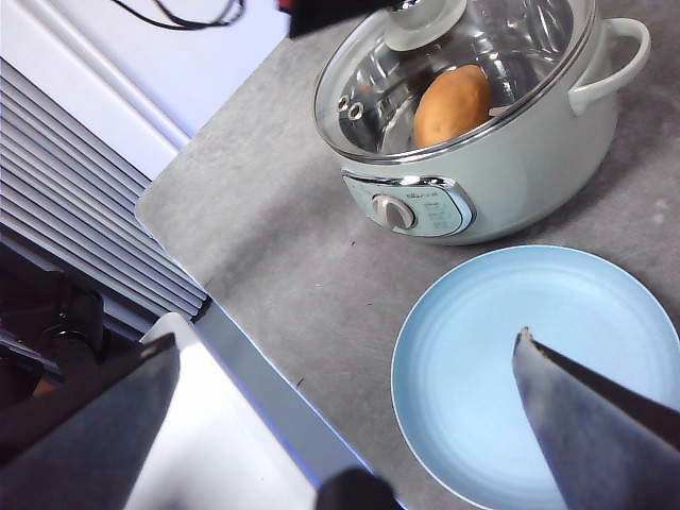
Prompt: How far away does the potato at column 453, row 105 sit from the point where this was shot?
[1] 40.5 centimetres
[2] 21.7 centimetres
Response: [1]

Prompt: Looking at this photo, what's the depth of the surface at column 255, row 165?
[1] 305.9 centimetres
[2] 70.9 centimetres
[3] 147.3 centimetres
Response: [2]

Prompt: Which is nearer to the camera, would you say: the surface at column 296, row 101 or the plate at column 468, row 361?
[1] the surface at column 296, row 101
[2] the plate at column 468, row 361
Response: [2]

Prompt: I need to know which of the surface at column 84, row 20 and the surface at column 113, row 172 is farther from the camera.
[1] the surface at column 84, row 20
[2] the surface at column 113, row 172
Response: [2]

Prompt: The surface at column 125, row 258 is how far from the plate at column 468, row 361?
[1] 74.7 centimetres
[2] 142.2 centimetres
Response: [2]

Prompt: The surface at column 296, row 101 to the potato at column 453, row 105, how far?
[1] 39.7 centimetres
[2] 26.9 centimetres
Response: [1]

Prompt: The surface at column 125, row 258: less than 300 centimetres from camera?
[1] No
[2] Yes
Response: [2]

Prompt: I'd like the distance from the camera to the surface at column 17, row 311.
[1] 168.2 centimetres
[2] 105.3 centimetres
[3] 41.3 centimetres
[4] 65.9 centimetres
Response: [3]

